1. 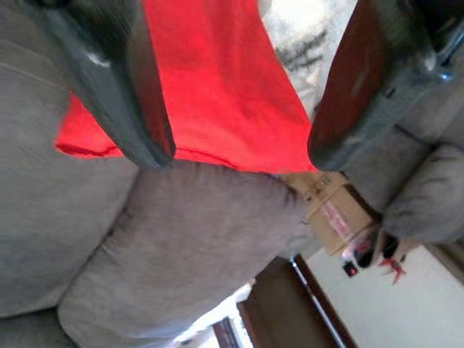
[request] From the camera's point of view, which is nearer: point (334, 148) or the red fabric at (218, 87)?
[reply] point (334, 148)
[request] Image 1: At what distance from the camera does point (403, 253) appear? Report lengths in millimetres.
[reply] 1004
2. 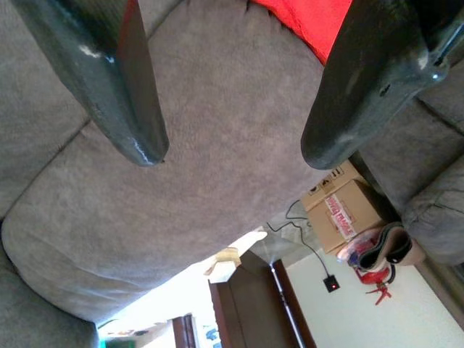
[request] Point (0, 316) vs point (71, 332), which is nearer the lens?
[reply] point (0, 316)
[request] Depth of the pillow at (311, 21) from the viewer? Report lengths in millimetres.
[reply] 268
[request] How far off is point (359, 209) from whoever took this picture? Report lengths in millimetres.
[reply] 982
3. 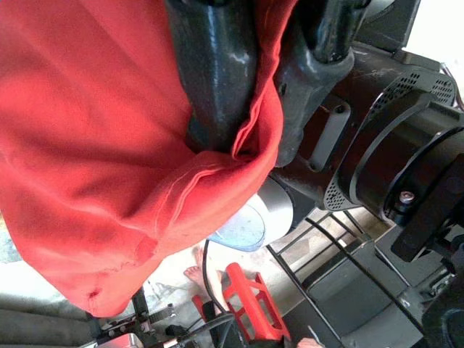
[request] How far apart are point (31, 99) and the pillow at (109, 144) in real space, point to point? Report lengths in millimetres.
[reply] 29
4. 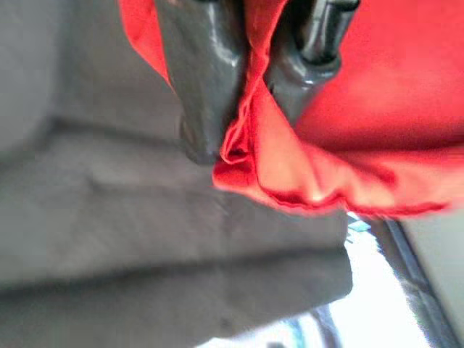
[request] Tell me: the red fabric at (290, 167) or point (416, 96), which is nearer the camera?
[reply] red fabric at (290, 167)
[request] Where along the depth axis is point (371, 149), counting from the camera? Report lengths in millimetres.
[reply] 101
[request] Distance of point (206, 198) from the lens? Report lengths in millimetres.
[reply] 802
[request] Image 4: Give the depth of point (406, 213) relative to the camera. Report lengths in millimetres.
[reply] 96
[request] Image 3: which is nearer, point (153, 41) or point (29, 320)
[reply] point (153, 41)
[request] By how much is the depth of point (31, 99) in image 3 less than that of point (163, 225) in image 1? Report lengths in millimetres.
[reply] 308
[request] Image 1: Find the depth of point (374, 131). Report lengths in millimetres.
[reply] 69
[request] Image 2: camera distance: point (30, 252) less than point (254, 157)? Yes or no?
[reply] no
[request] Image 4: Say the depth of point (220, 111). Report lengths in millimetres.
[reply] 61
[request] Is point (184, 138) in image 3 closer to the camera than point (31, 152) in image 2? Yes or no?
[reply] yes
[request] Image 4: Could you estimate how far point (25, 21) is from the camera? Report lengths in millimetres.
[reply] 305
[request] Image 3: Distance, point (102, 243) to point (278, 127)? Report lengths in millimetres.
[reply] 72
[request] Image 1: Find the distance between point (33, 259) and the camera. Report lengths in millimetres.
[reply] 434
